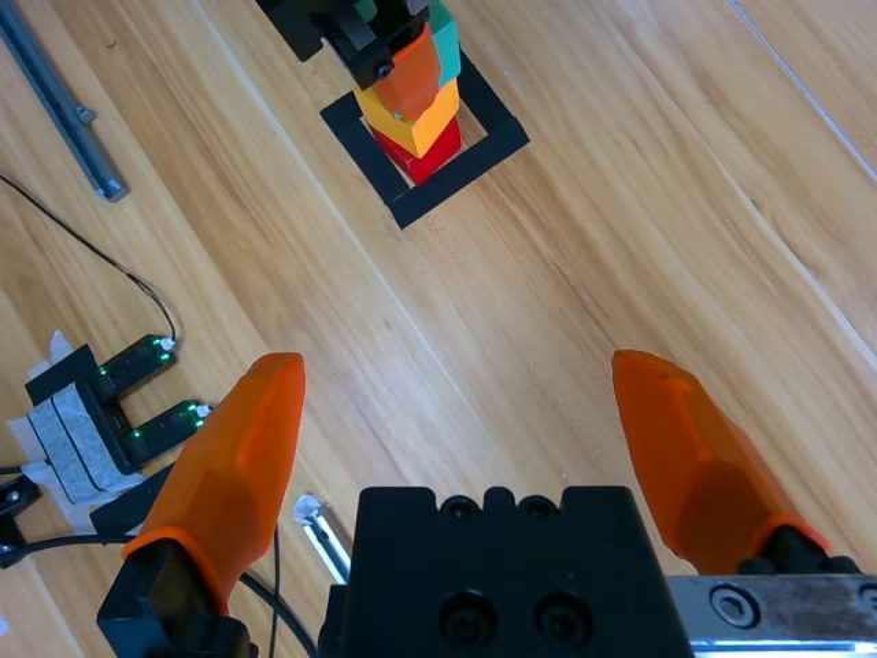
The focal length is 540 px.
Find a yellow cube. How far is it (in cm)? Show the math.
Position in the image: (418, 133)
Endpoints: (369, 125), (454, 116)
Span in pixels = √((454 - 369)² + (125 - 116)²) = 85 px
Physical span ≈ 4.9 cm
Distance = focal length × physical span / span in pixels = 540 × 4.9 / 85 = 31.1 cm
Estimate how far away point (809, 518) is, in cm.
32.0
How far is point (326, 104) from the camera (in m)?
0.366
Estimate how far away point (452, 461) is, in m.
0.344
